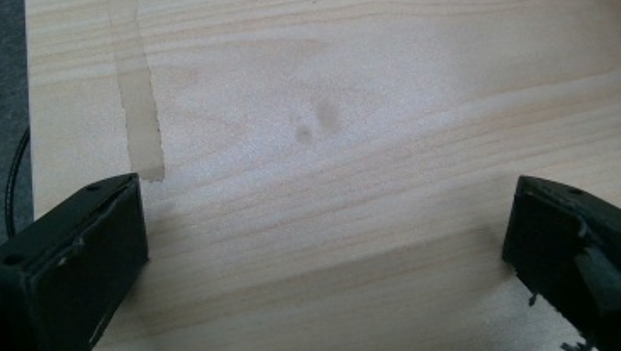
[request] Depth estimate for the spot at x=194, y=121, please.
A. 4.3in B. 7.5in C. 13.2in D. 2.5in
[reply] A
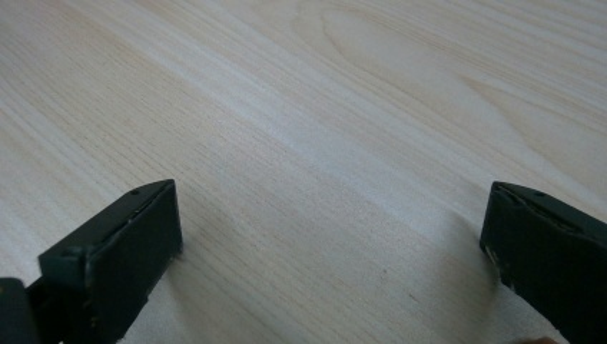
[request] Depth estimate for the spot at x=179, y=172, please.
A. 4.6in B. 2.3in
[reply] A
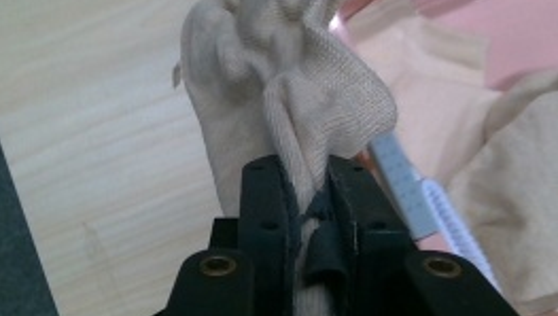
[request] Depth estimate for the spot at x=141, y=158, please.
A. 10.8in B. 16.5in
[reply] A
